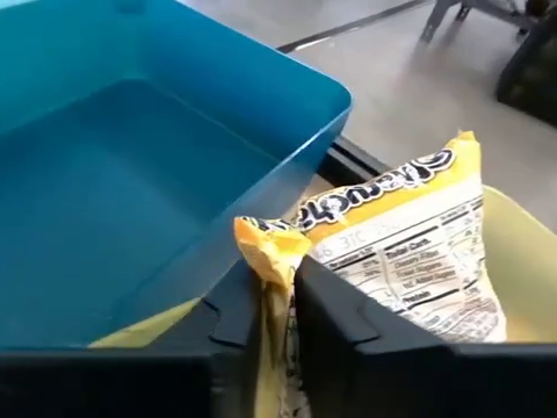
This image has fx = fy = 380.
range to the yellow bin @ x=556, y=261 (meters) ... 0.151
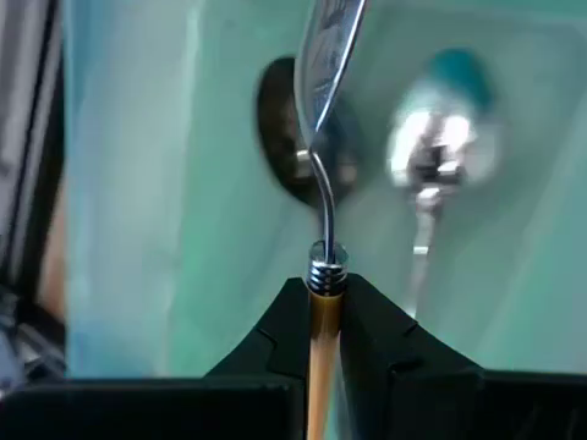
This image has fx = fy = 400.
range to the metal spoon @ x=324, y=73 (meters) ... 0.099
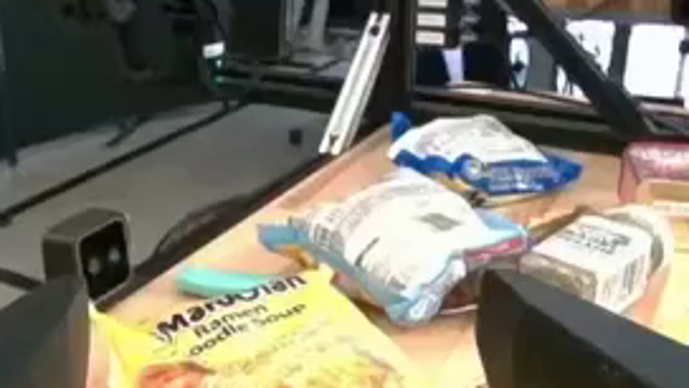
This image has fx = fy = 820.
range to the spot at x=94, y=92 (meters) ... 3.382
